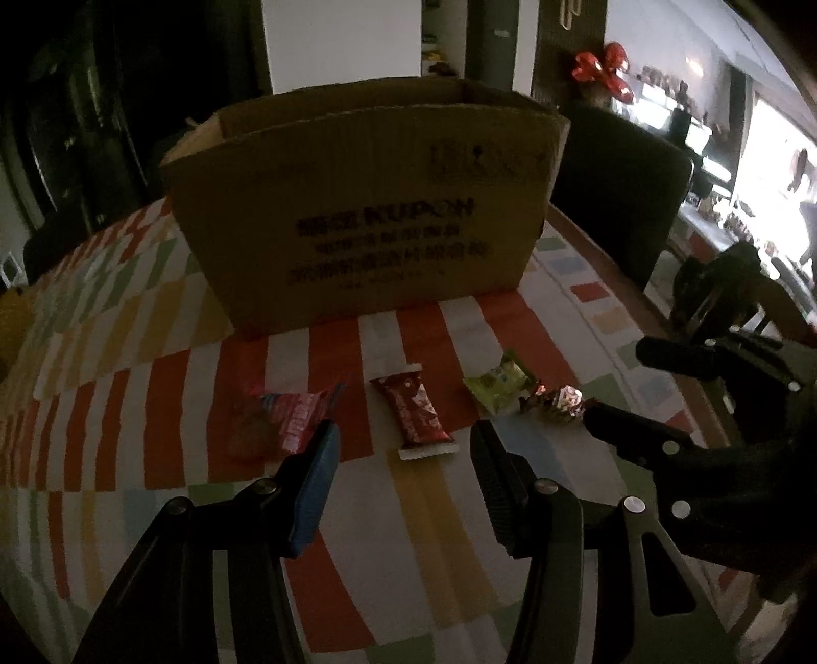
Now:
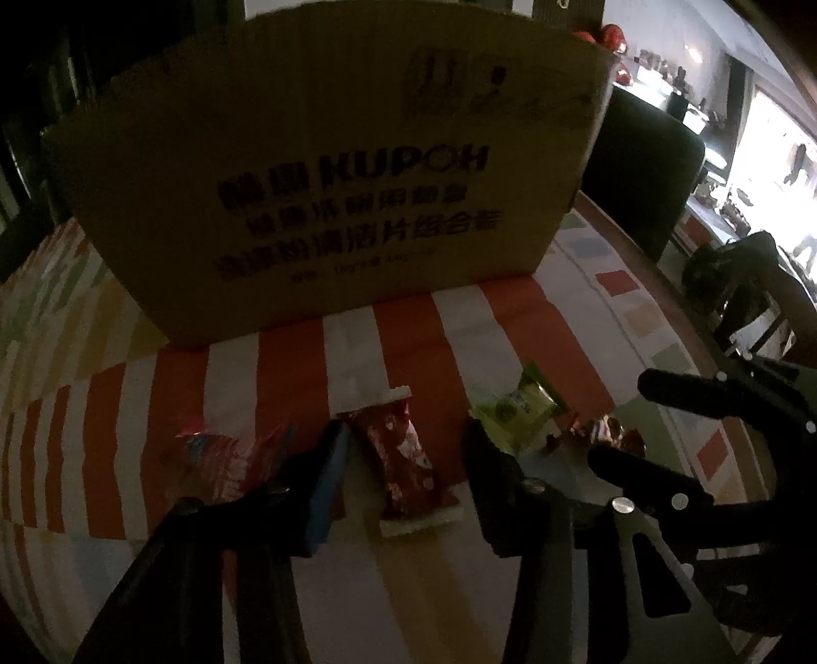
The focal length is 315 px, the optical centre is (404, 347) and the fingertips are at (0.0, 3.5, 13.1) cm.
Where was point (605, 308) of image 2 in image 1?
[576, 313]
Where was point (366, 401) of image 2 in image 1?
[391, 372]
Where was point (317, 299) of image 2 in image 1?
[356, 302]
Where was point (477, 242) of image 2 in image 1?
[472, 265]
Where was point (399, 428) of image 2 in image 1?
[414, 387]
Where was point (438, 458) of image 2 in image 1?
[441, 412]
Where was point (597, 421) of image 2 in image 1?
[559, 389]
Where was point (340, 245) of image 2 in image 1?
[375, 263]
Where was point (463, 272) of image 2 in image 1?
[462, 286]
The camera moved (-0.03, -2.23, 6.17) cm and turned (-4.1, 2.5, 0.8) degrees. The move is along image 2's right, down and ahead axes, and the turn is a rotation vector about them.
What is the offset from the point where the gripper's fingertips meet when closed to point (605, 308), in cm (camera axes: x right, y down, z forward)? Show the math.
Same point in image 1: (576, 313)
Lens distortion: too large to triangulate
Depth by eye ≈ 18.1 cm
Right of the camera ≈ 13.6 cm
Down from the camera ≈ -2.6 cm
Offset = (right, down, depth) - fingertips = (13.6, -2.6, 18.1) - (0.0, 3.5, 13.1) = (13.6, -6.1, 5.0) cm
If I closed now, would that point be between the fingertips? no
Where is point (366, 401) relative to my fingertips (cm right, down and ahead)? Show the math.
Same point in image 1: (391, 372)
Lens distortion: small
Corrected for the turn = (391, 372) rotated by (4.1, -2.5, -0.8) degrees = (377, 350)
Parallax in y = 350 - 401 = -51 px
Pixels from centre = 350 - 347 = 3 px
Depth = (focal length · move down - pixels from centre · move ahead) / parallax = (315 · (-2.23) - 3 · 6.17) / (-51) = (-702.45 - 18.51) / (-51) = -720.96 / (-51) = 14.1 cm
Right of the camera = (x - centre x) · depth / focal length = (366 - 404) · 14.1 / 315 = -1.7 cm
Down from the camera = (y - centre y) · depth / focal length = (401 - 347) · 14.1 / 315 = 2.4 cm
Offset = (right, down, depth) - fingertips = (-1.7, 2.4, 14.1) - (0.0, 3.5, 13.1) = (-1.7, -1.1, 1.0) cm
If I closed now, would that point be between the fingertips? maybe
